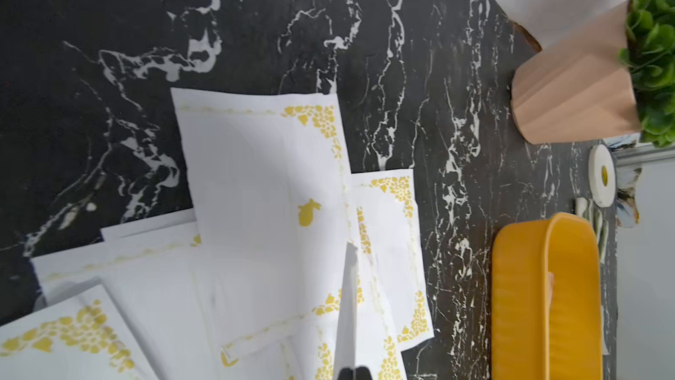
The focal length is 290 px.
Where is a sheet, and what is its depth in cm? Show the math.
Location: (263, 146)
Endpoints: (198, 224), (347, 196)
Size in the image = √((347 − 198)² + (224 − 196)²) = 152 px
Physical size ≈ 9.3 cm
Depth = focal length × physical size / size in the image = 290 × 9.3 / 152 = 17.7 cm
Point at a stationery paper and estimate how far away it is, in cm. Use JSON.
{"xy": [383, 190], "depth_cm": 24.2}
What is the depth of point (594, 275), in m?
0.361
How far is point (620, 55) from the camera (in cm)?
27.4
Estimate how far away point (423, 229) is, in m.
0.276
